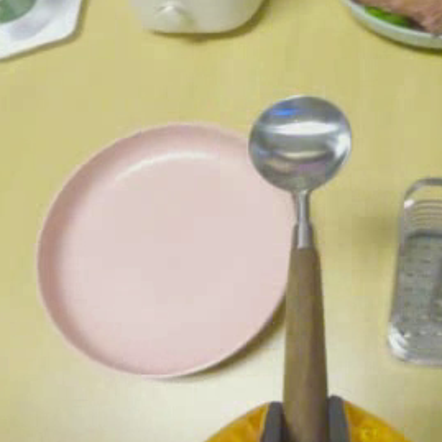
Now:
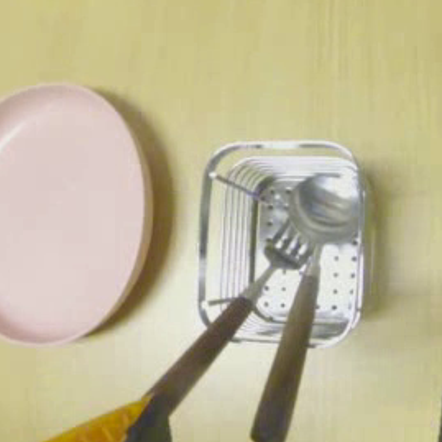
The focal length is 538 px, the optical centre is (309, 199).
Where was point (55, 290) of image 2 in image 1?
[165, 324]
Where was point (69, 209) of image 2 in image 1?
[191, 247]
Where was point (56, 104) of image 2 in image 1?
[197, 143]
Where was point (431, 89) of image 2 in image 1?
out of view
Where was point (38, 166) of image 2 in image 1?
[160, 202]
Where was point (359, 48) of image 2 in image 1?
out of view
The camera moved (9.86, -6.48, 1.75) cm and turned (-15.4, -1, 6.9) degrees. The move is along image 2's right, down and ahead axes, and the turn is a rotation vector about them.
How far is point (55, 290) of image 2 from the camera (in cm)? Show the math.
Same point in image 1: (165, 324)
Lens distortion: too large to triangulate
Depth ≈ 37.2 cm
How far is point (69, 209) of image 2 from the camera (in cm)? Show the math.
Same point in image 1: (191, 247)
Lens distortion: too large to triangulate
Depth ≈ 38.0 cm
